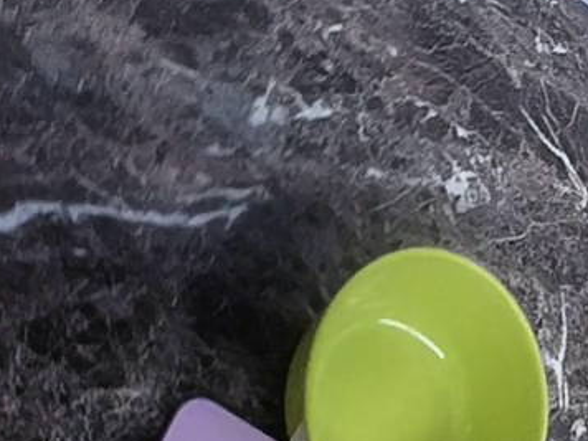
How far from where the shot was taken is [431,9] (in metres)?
0.336

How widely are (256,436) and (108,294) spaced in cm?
7.5

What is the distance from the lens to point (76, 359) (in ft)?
0.613

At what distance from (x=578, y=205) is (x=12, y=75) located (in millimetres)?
338

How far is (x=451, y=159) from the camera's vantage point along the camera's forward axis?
0.300 m

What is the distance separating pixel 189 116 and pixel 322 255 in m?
0.083

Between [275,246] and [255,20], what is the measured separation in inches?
4.50

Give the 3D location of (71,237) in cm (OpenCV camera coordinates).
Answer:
(-8.2, 0.6, 19.9)

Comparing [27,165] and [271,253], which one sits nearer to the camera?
[27,165]

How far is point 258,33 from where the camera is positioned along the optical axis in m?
0.266

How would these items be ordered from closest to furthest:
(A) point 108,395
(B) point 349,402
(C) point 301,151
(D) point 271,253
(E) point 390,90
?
(A) point 108,395 → (B) point 349,402 → (D) point 271,253 → (C) point 301,151 → (E) point 390,90

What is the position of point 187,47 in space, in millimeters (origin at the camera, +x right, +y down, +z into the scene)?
(-49, -78, 246)

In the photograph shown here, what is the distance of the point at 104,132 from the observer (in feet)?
0.711

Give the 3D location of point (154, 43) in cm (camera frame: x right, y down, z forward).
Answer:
(-6.2, -7.8, 23.9)

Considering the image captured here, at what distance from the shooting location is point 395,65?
0.303 m

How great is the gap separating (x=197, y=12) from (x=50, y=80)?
0.258 feet

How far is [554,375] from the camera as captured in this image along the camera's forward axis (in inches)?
11.41

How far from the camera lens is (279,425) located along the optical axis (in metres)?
0.213

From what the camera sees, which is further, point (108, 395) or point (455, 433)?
point (455, 433)

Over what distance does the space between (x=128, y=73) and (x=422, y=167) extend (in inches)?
6.02

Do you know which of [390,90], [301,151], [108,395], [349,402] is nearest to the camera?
[108,395]

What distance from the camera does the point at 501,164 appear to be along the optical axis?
1.048ft

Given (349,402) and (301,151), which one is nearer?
(349,402)
